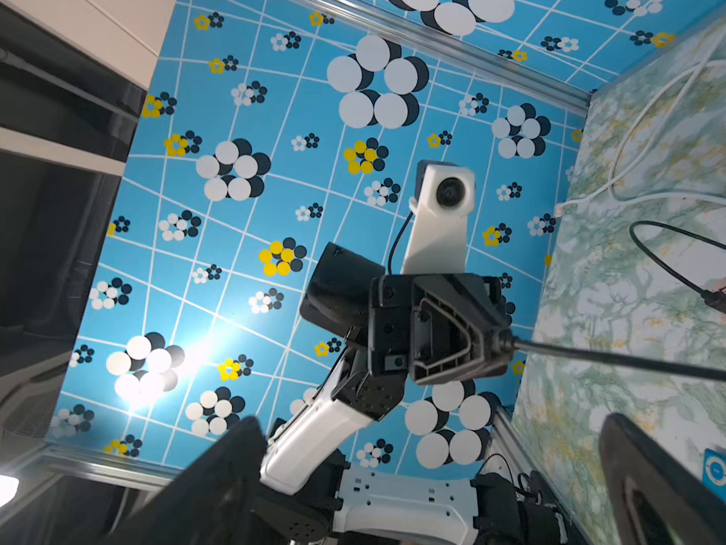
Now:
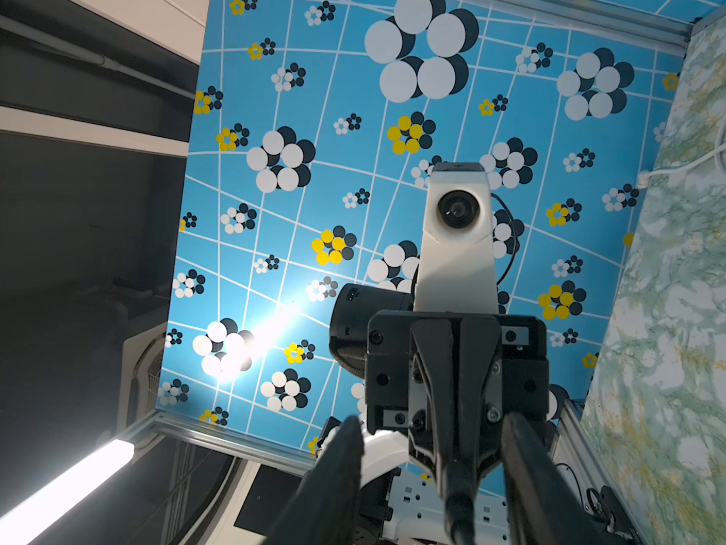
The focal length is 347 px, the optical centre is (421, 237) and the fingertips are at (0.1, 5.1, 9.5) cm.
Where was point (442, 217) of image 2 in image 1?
[438, 198]
